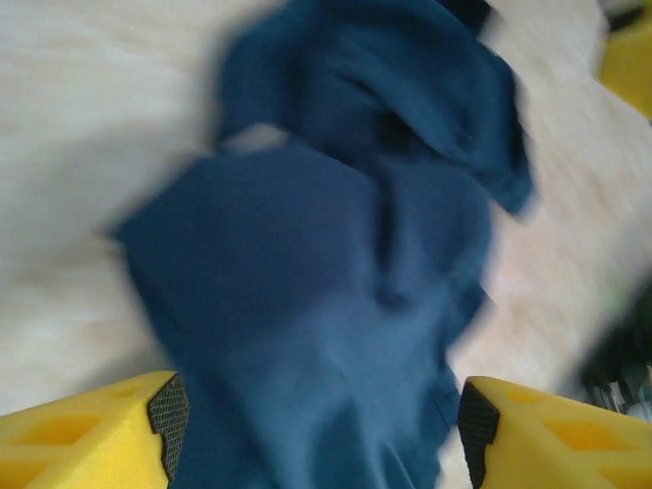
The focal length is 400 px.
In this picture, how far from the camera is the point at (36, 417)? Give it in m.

0.069 m

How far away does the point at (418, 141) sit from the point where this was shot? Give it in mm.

289 mm

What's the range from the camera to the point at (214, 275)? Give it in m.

0.159 m

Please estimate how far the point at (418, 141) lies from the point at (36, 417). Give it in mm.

273 mm

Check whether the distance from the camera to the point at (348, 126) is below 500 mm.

yes

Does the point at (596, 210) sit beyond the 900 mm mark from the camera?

no

